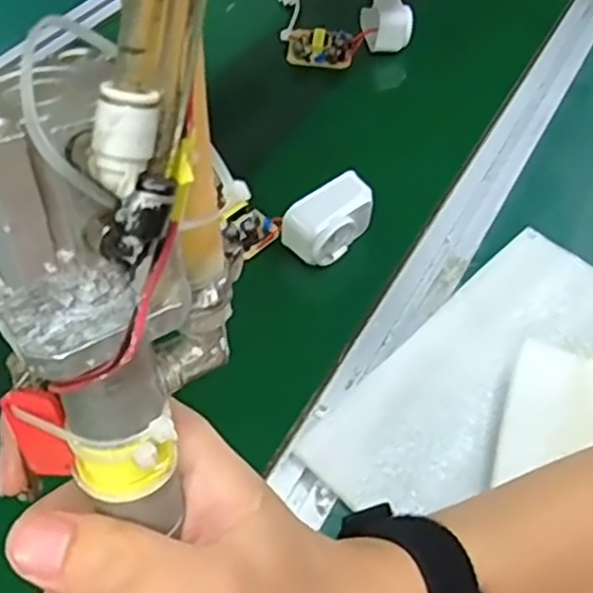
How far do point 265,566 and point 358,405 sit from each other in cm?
23.3

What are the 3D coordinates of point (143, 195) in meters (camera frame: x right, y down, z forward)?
(-0.027, -0.018, 0.132)

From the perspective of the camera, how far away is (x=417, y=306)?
50.9cm

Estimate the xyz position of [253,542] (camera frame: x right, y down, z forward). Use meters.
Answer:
(-0.012, 0.071, 0.225)

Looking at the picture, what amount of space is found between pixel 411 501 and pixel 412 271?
18.1cm

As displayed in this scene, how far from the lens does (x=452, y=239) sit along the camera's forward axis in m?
0.552

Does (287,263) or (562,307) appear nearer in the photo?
(562,307)

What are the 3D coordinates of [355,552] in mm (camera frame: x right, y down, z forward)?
(21, 89, 266)

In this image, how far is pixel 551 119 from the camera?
0.627m

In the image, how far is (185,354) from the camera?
20.2 centimetres

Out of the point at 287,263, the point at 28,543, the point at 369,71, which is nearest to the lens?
the point at 28,543

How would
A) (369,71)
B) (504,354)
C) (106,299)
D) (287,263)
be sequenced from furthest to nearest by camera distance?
(369,71) > (287,263) > (504,354) > (106,299)

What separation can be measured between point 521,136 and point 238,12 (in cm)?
32.9

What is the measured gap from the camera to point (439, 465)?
0.421 metres

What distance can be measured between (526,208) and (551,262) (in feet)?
0.227

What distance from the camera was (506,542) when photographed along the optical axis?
302 millimetres

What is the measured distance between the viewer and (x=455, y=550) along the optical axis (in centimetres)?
27.4

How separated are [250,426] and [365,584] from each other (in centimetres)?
28.8

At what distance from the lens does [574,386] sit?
43.7 centimetres

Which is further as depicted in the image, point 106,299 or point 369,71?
point 369,71

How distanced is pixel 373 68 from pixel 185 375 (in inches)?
22.72

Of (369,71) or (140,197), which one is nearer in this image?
(140,197)

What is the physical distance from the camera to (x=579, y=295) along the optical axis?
0.496 metres
